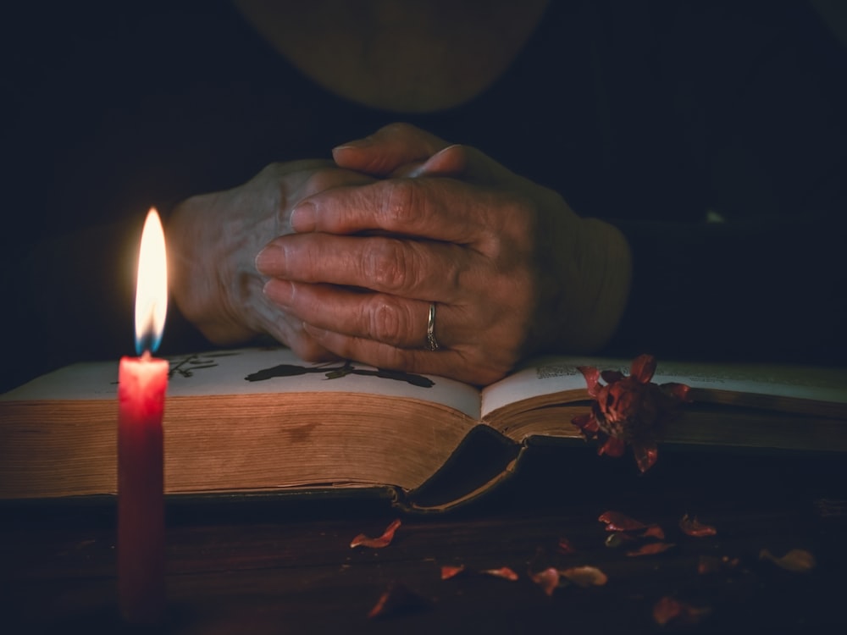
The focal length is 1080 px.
[request] Could you estimate how far the dried flower at pixel (628, 410) is from the camera?
[reply] 40.9 cm
[request] Hey, which is nearer the camera, pixel (646, 256) or the lit candle at pixel (141, 443)?
[reply] The lit candle at pixel (141, 443)
[request] Find the distance between pixel (308, 406) and the camera.
[reply] 43.2 cm
[request] Length of the straight line joining the lit candle at pixel (141, 443) and the dried flower at pixel (628, 410)?
[reply] 18.4 cm
[request] For this image, determine the depth of pixel (186, 426).
[reply] 42.9 cm
